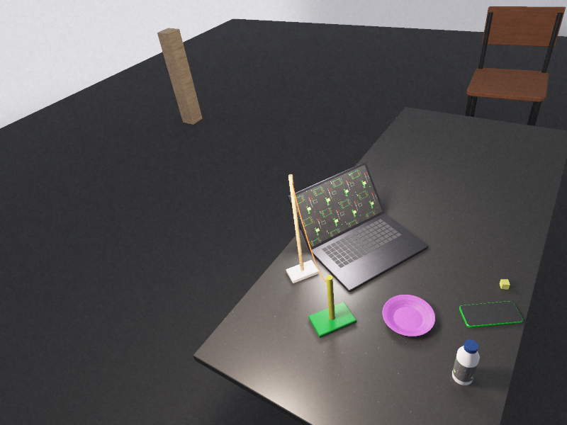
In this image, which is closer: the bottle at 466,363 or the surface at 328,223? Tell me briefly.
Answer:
The bottle at 466,363 sits closer.
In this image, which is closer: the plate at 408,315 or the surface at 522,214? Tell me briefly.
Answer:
The plate at 408,315 sits closer.
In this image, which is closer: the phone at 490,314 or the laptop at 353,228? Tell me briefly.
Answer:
The phone sits closer.
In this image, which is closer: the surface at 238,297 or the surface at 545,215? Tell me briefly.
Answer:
The surface at 545,215 sits closer.
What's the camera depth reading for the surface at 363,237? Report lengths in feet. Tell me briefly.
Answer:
Roughly 4.8 feet.
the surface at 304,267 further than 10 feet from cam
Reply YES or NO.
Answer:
NO.
